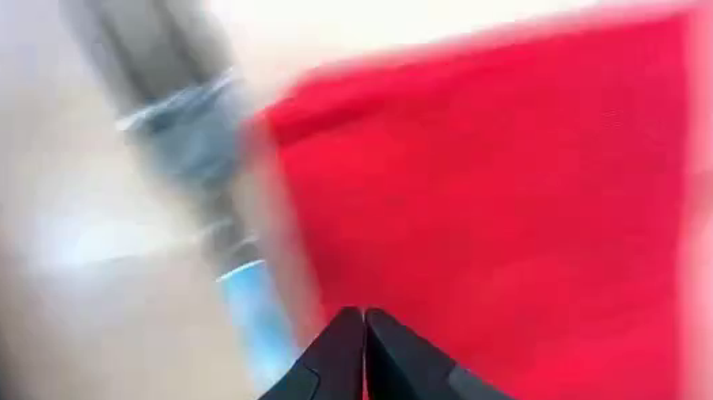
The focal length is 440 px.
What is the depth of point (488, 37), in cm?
12.3
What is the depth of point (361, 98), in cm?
12.3
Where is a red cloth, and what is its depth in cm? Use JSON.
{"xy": [484, 162], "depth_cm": 12.9}
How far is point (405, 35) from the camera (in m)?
0.122
